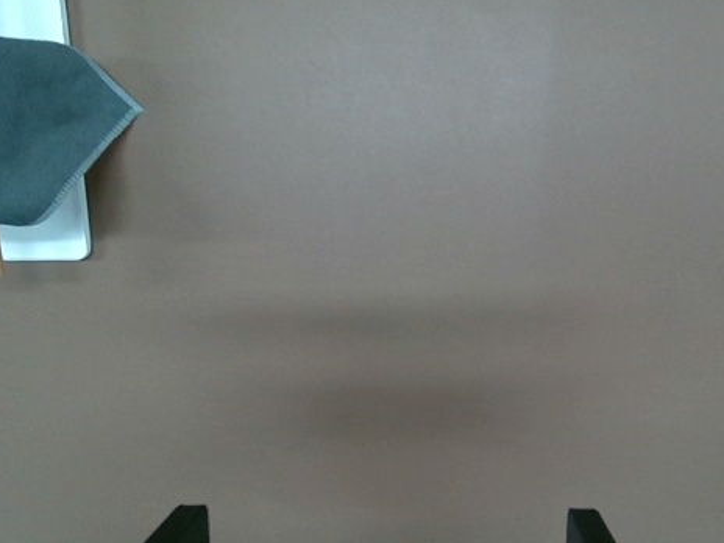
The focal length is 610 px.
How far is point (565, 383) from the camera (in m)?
0.588
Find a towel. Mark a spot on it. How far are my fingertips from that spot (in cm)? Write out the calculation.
Where the fingertips would meet: at (391, 516), depth: about 16.4 cm
Towel: at (24, 113), depth: about 45.4 cm
Ahead = object depth - fingertip depth = 45.4 - 16.4 = 29.0 cm
Right of the fingertips: about -29.7 cm
Down from the fingertips: about -19.5 cm
Distance = sqrt(ahead^2 + right^2 + down^2) = sqrt(29.0^2 + (-29.7)^2 + (-19.5)^2) = 45.9 cm
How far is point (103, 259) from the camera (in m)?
0.551
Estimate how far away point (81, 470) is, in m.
0.588
